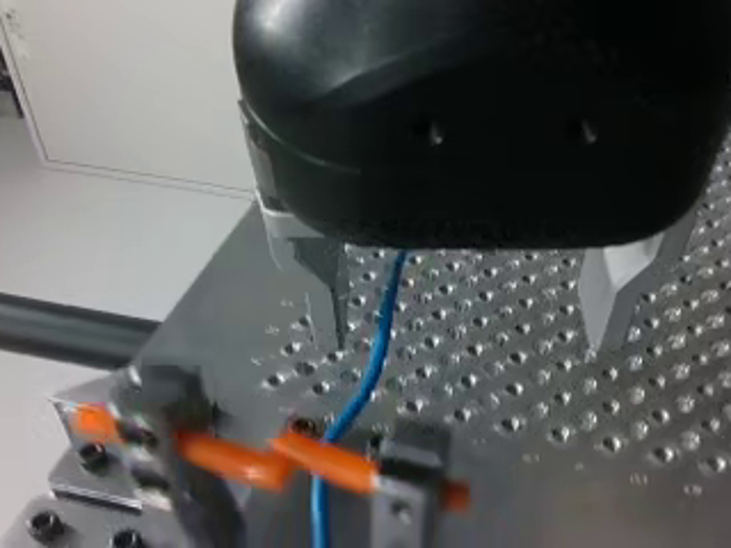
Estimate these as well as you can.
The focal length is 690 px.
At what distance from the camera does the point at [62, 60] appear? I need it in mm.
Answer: 1562
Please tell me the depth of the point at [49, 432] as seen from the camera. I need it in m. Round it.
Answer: 1.17
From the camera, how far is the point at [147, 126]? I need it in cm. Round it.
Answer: 162
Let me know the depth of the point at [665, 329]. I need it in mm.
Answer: 324
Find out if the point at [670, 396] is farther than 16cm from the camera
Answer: Yes.
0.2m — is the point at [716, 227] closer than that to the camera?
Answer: No.
